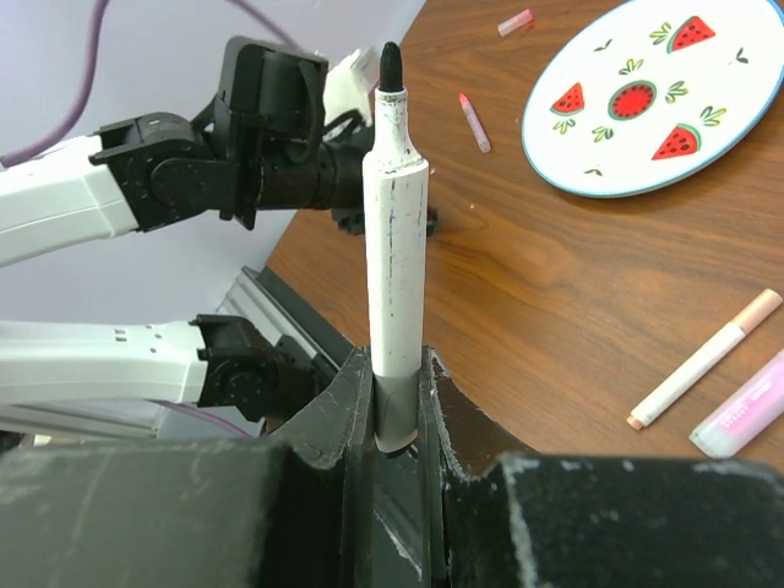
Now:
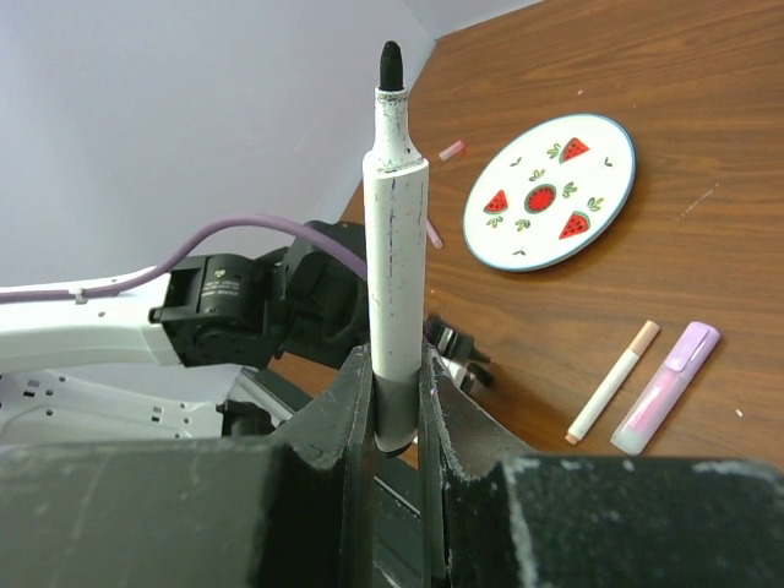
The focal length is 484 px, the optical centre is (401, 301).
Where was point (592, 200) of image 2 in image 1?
[708, 110]
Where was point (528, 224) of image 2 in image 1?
[610, 134]
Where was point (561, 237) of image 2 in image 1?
[656, 157]
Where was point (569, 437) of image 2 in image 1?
[631, 421]
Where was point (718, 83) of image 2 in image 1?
out of view
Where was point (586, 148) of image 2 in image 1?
[710, 33]
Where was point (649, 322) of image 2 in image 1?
[770, 292]
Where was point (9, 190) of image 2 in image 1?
out of view
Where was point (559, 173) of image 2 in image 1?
[664, 66]
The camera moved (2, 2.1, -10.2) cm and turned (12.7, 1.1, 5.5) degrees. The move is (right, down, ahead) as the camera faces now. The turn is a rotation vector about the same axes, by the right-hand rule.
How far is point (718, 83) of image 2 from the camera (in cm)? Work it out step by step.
Match in image 1: out of view, so can't triangulate
Estimated depth ~ 46.9 cm
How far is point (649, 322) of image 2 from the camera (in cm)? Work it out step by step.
Match in image 1: (770, 292)
Lens distortion: small
Corrected for the turn = (770, 292) rotated by (-12.7, -1.1, -5.5) degrees = (763, 365)
Parallax in x = 763 - 649 = 114 px
Pixels from centre = 763 - 401 = 362 px
Depth = (focal length * move right - pixels from centre * move ahead) / parallax = (484 * 2 - 362 * (-10.2)) / 114 = (968 - (-3692.4)) / 114 = 4660.4 / 114 = 40.9 cm
